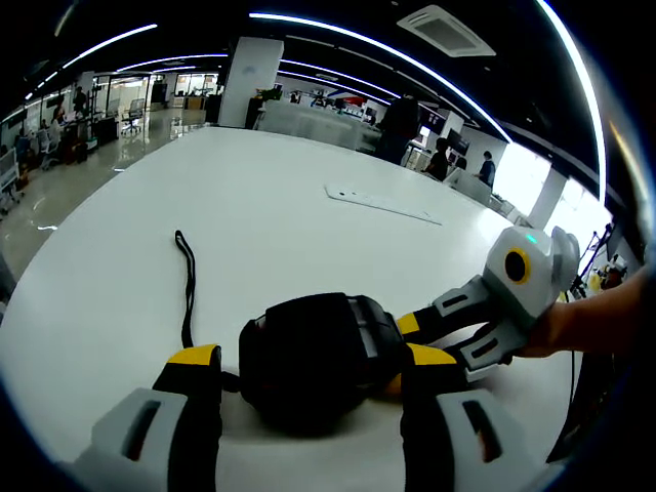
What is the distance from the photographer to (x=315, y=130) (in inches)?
34.52

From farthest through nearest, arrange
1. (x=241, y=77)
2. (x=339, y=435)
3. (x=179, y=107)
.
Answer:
(x=179, y=107) → (x=241, y=77) → (x=339, y=435)

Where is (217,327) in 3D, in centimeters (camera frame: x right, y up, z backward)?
(-7.9, -5.9, -14.5)

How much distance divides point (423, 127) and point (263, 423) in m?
3.954

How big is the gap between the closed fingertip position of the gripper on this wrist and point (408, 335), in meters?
0.078

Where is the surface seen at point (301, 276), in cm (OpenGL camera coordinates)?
(-1.9, -2.5, -21.5)

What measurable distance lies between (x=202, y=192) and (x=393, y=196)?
432 millimetres

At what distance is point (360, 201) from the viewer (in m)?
0.414

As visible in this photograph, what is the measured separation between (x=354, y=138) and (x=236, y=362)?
1015 mm

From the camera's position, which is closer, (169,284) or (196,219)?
(169,284)

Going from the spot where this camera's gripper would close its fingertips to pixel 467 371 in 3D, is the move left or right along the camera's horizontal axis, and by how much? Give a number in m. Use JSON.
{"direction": "right", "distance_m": 0.104}

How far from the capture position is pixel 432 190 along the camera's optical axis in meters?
0.779

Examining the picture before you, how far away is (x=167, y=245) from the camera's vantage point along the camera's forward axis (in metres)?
0.191

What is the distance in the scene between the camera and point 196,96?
3699 mm

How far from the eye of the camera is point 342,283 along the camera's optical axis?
8.77 inches

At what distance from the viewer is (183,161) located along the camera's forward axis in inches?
14.66

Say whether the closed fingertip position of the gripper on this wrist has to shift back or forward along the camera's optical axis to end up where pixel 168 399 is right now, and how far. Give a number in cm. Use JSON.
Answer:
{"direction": "back", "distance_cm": 6.3}

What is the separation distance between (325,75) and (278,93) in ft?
11.479

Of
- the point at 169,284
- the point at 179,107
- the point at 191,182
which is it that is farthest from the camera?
the point at 179,107

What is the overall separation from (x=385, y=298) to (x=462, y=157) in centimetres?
438.7

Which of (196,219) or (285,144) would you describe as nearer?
(196,219)

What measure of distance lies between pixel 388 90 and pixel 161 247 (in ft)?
22.530

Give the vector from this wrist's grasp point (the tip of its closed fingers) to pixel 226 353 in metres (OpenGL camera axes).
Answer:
(-0.072, -0.015, -0.017)

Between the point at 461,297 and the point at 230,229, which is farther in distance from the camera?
the point at 230,229

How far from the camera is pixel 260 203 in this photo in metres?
0.306

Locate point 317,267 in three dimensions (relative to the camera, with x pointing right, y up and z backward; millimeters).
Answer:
(-4, -17, -232)

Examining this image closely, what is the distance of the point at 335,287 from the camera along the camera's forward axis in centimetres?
21.5
